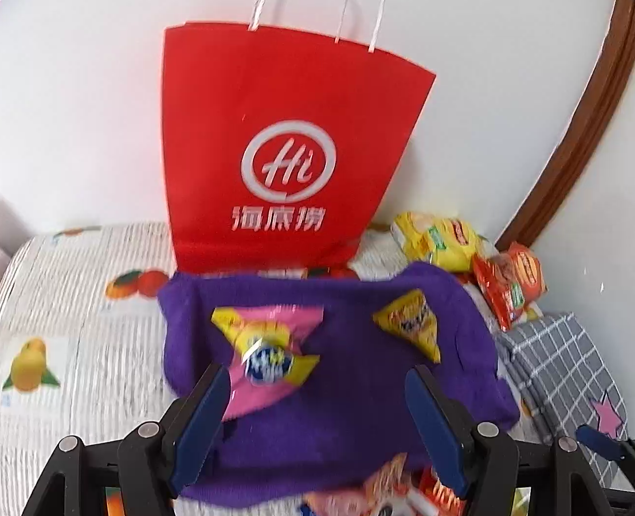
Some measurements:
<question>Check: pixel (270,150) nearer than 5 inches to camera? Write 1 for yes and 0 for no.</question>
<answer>0</answer>
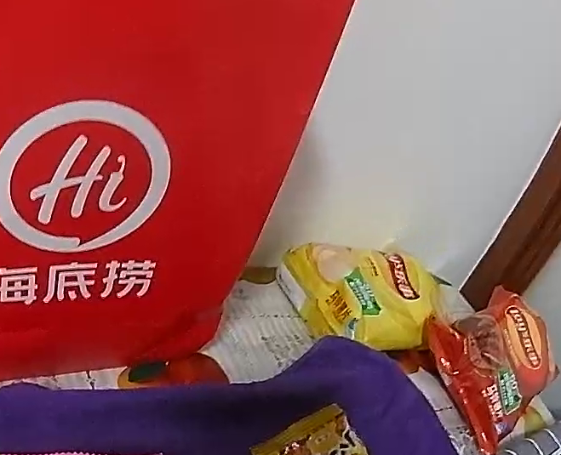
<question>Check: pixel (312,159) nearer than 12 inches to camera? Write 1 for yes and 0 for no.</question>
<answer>0</answer>
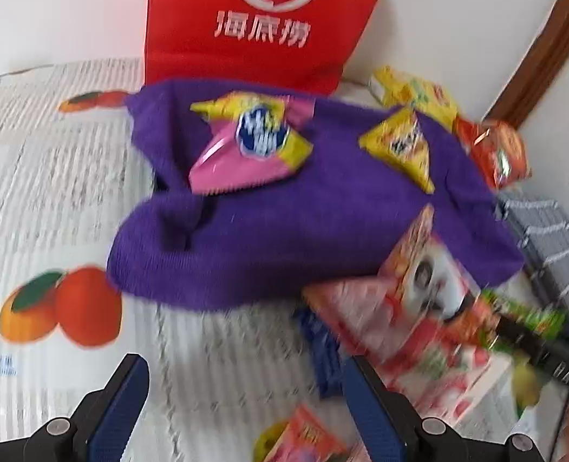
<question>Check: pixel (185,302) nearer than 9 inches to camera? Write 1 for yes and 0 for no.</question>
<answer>1</answer>
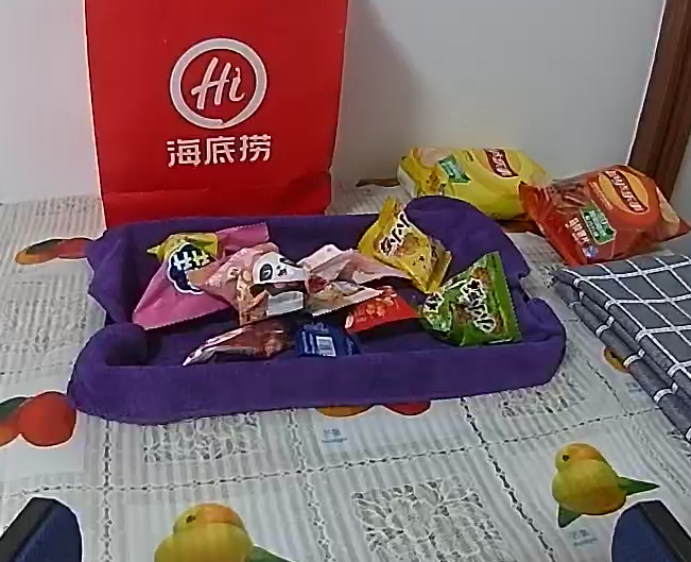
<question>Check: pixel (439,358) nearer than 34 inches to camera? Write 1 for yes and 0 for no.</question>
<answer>1</answer>
